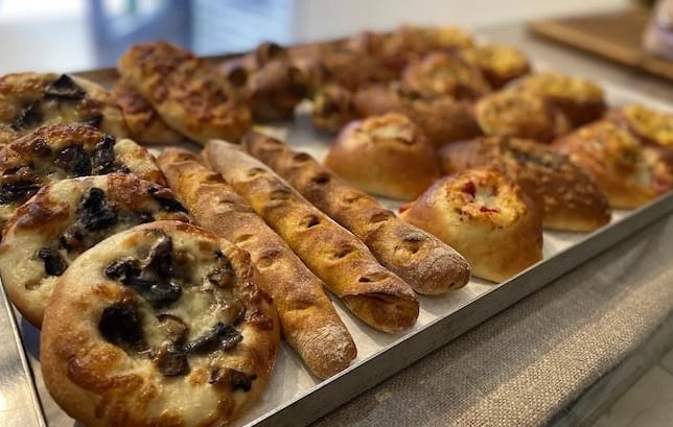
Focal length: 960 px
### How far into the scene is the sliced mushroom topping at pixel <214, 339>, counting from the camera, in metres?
roughly 0.50 metres

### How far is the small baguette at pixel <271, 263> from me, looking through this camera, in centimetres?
roughly 57 centimetres

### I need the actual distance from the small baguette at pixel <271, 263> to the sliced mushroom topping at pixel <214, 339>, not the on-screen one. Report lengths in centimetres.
roughly 8 centimetres

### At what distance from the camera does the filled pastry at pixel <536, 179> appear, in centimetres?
roughly 71 centimetres

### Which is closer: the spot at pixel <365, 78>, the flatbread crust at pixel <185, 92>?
the flatbread crust at pixel <185, 92>

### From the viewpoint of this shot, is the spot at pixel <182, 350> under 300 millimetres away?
no

